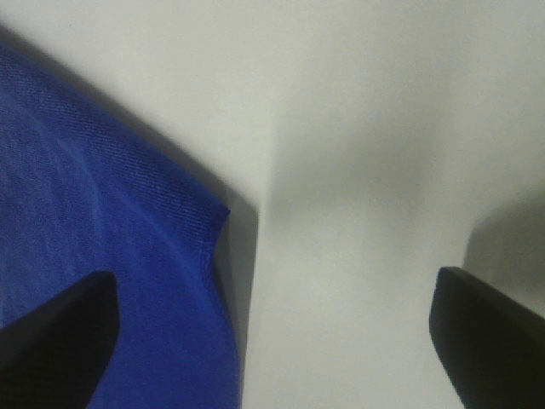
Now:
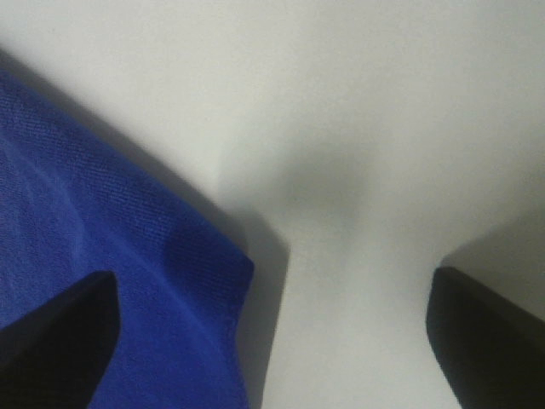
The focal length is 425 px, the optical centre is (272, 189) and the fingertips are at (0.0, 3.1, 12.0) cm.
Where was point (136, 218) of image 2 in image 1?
[132, 174]
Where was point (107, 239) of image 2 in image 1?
[116, 198]
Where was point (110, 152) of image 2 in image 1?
[113, 123]
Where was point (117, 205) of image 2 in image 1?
[118, 165]
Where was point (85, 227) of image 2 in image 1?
[98, 188]
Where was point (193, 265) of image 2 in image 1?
[177, 210]
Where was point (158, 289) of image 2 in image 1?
[157, 238]
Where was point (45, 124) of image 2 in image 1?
[63, 102]
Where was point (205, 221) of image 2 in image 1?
[188, 176]
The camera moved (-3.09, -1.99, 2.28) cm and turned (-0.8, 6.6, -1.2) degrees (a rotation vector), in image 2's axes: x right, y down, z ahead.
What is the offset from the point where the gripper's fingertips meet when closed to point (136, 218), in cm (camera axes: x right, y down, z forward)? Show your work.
In image 1: (132, 174)
Lens distortion: small
Corrected for the turn = (132, 174) rotated by (0.8, -6.6, 1.2) degrees = (76, 164)
Shift in x = 76 - 136 = -60 px
Pixels from centre = 76 - 272 = -196 px
Depth = (focal length * move right - pixels from centre * move ahead) / shift = (425 * (-3.09) - (-196) * 2.28) / (-60) = (-1313.25 - (-446.88)) / (-60) = -866.37 / (-60) = 14.4 cm
Right of the camera = (x - centre x) * depth / focal length = (136 - 272) * 14.4 / 425 = -4.6 cm
Down from the camera = (y - centre y) * depth / focal length = (218 - 189) * 14.4 / 425 = 1.0 cm
Offset = (right, down, depth) - fingertips = (-4.6, 1.0, 14.4) - (0.0, 3.1, 12.0) = (-4.6, -2.1, 2.4) cm
Between the fingers? no
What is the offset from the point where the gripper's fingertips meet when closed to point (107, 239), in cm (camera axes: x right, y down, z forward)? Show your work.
In image 1: (116, 198)
Lens distortion: small
Corrected for the turn = (116, 198) rotated by (0.8, -6.6, 1.2) degrees = (58, 188)
Shift in y = 188 - 239 = -51 px
Pixels from centre = 188 - 189 = -1 px
Depth = (focal length * move down - pixels from centre * move ahead) / shift = (425 * (-1.99) - (-1) * 2.28) / (-51) = (-845.75 - (-2.28)) / (-51) = -843.47 / (-51) = 16.5 cm
Right of the camera = (x - centre x) * depth / focal length = (107 - 272) * 16.5 / 425 = -6.4 cm
Down from the camera = (y - centre y) * depth / focal length = (239 - 189) * 16.5 / 425 = 1.9 cm
Offset = (right, down, depth) - fingertips = (-6.4, 1.9, 16.5) - (0.0, 3.1, 12.0) = (-6.4, -1.2, 4.5) cm
Between the fingers? no
